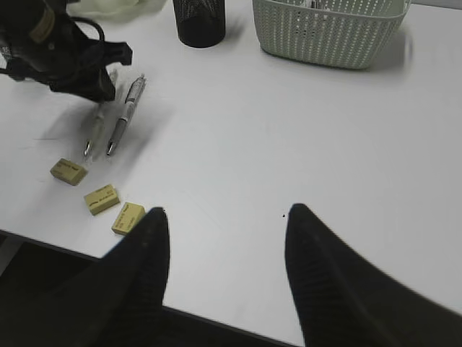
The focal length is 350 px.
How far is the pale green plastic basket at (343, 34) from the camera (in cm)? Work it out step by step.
Real size ≈ 17.1 cm
Edges: (257, 34), (392, 34)
Size in pixels = 392 - 257 = 135 px
Depth = focal length * real size / size in pixels = 350 * 17.1 / 135 = 44.3 cm
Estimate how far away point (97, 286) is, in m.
0.07
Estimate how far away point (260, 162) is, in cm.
40.1
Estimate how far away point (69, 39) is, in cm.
32.9
